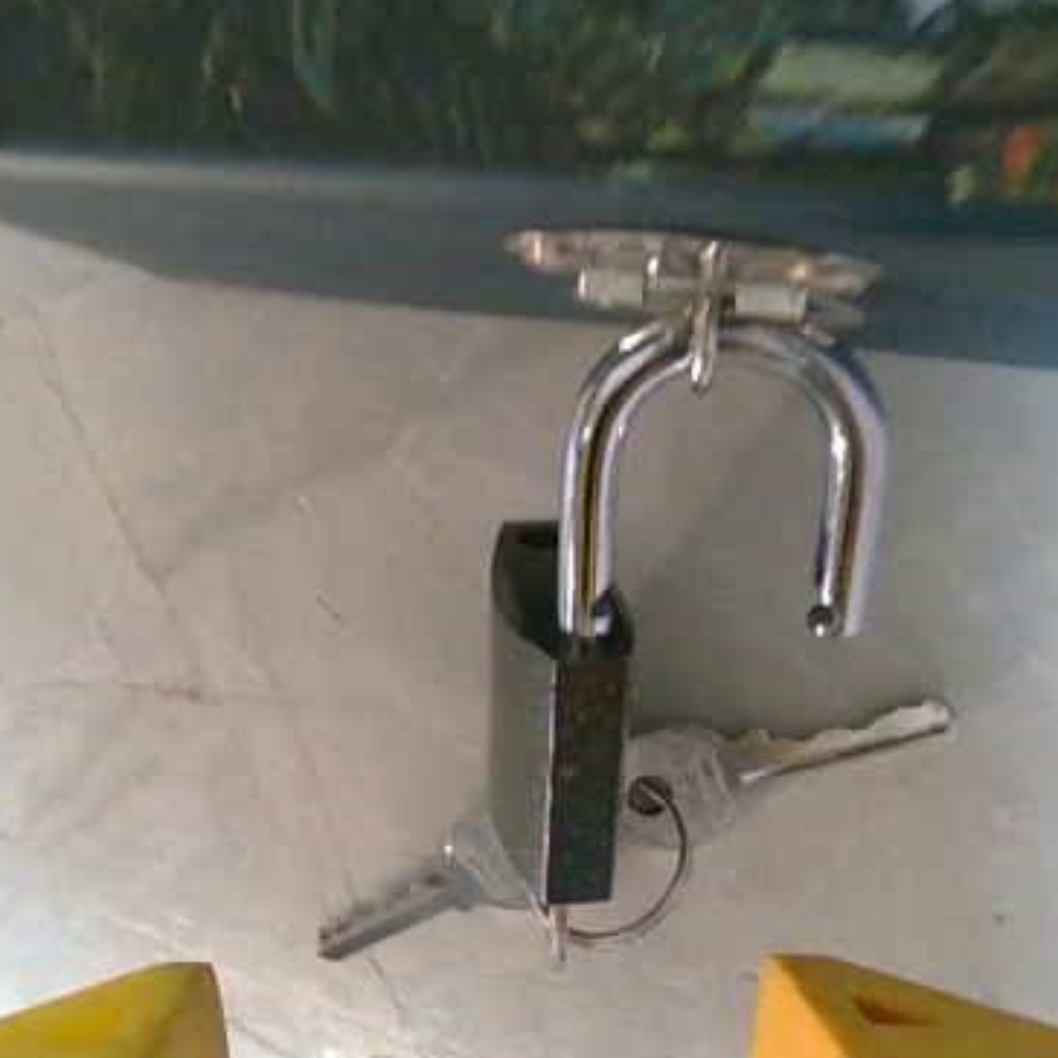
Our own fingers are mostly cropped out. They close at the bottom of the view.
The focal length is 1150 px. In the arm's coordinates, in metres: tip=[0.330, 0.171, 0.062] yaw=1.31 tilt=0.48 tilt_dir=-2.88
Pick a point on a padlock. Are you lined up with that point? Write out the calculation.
Padlock: pixel (559, 736)
Going straight down, the gripper lands at: (538, 935)
Error right in the picture ≈ 0.004 m
Error up in the picture ≈ 0.021 m
Picture right, in the arm's axes = (cos(yaw), sin(yaw)) = (cos(1.31), sin(1.31)) = (0.258, 0.966)
Picture up, in the arm's axes = (-sin(yaw), cos(yaw)) = (-0.966, 0.258)
Move = error right × picture right + error up × picture up = 0.004 × (0.258, 0.966) + 0.021 × (-0.966, 0.258) = (-0.019, 0.009) m
Goal = tip + move = (0.330, 0.171) + (-0.019, 0.009) = (0.311, 0.180) m
Length of the move = √((-0.019)² + 0.009²) = 0.021 m
Lined up (within 0.02 m)? 0.021 ≥ 0.02, so no
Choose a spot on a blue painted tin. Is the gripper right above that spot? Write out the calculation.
Blue painted tin: pixel (422, 10)
Going straight down, the gripper lands at: (538, 935)
Error right in the picture ≈ 0.005 m (as if seen from straight overhead; perspective puts the point's pixel left of the landing spot)
Error up in the picture ≈ 0.068 m
Picture right, in the arm's axes = (cos(yaw), sin(yaw)) = (cos(1.31), sin(1.31)) = (0.258, 0.966)
Picture up, in the arm's axes = (-sin(yaw), cos(yaw)) = (-0.966, 0.258)
Move = error right × picture right + error up × picture up = 0.005 × (0.258, 0.966) + 0.068 × (-0.966, 0.258) = (-0.064, 0.022) m
Goal = tip + move = (0.330, 0.171) + (-0.064, 0.022) = (0.266, 0.193) m
Length of the move = √((-0.064)² + 0.022²) = 0.068 m
Lined up (within 0.02 m)? 0.068 ≥ 0.02, so no
